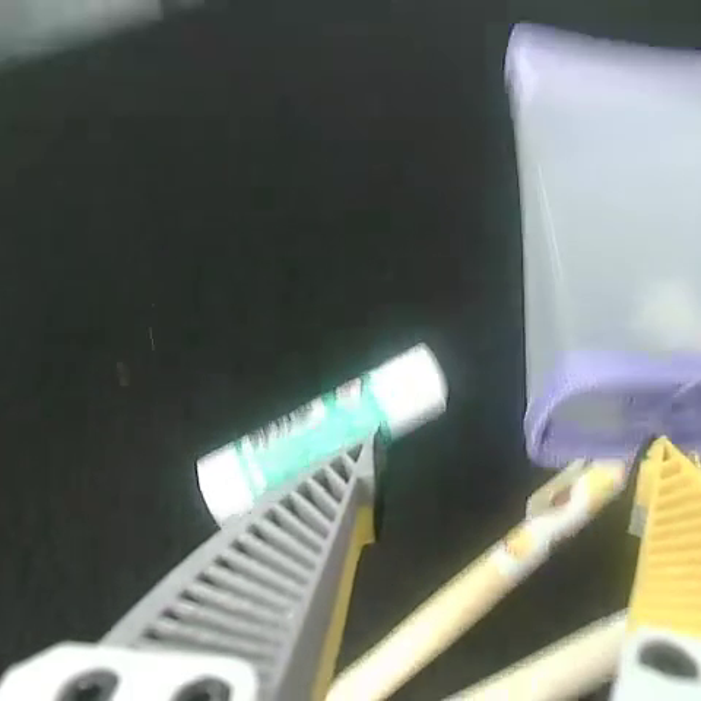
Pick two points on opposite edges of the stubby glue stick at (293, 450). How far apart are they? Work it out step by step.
True span: about 9.6 cm
Opposite edges: (203, 498), (443, 372)
Span in the image = sqrt((443 - 203)^2 + (498 - 372)^2) = 271 px
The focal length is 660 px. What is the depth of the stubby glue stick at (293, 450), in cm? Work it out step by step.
Depth = focal length * true span / span in the image = 660 * 9.6 / 271 = 23.4 cm
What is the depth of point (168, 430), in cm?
25.1
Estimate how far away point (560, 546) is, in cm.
21.2
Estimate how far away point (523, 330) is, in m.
0.262
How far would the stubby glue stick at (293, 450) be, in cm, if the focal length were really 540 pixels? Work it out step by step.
Depth = focal length * true span / span in the image = 540 * 9.6 / 271 = 19.1 cm
